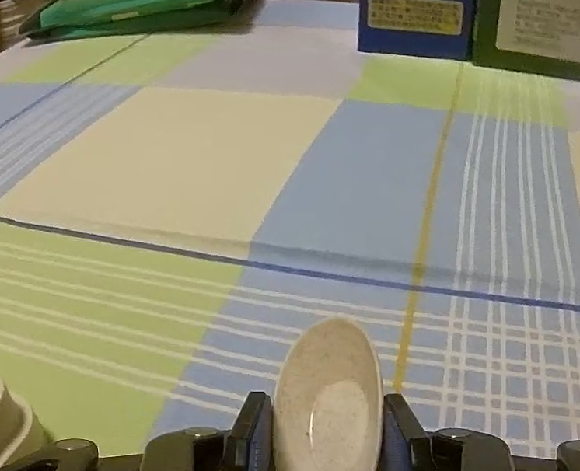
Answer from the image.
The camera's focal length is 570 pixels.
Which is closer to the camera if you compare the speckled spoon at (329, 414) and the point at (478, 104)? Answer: speckled spoon at (329, 414)
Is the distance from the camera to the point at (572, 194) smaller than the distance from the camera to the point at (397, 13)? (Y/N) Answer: Y.
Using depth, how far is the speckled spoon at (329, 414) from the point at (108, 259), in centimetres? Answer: 13.8
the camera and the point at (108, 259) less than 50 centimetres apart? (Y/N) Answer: Y.
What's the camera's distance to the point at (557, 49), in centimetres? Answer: 39.8
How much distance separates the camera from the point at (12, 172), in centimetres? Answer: 30.6
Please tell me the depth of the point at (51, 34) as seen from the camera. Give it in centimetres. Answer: 51.8
